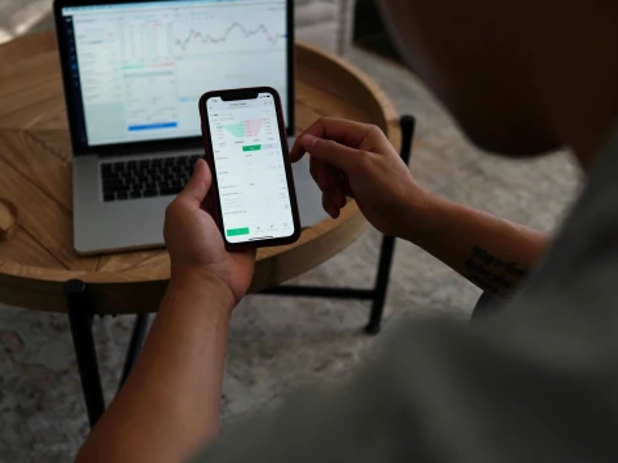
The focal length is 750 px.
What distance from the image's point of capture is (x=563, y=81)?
1.23ft

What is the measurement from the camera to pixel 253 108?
1.06 meters

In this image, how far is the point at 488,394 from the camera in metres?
0.26

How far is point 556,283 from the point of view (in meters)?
0.30

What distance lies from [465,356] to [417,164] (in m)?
1.91

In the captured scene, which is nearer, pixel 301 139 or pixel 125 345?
pixel 301 139

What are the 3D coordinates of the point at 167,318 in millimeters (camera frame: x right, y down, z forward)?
(-118, 72, 621)

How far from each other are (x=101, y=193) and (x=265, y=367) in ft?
1.73

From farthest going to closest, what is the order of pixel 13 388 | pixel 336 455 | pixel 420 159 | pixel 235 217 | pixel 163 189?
pixel 420 159 > pixel 13 388 > pixel 163 189 > pixel 235 217 > pixel 336 455

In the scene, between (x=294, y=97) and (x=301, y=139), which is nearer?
(x=301, y=139)

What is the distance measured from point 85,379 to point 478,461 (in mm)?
891

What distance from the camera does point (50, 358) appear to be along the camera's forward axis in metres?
1.48

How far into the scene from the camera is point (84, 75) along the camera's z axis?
3.94ft

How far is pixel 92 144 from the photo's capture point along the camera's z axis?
125 cm

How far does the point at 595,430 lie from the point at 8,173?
1183 millimetres

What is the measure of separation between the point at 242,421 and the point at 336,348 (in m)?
1.25

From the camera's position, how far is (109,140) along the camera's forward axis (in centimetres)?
126

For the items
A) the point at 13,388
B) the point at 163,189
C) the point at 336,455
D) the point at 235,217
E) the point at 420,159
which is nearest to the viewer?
the point at 336,455

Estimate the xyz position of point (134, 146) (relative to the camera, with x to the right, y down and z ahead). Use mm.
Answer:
(-295, -144, 1264)

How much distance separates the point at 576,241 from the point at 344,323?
1345 mm

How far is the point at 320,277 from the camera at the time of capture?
68.5 inches

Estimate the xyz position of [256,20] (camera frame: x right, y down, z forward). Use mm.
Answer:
(-87, -344, 1246)
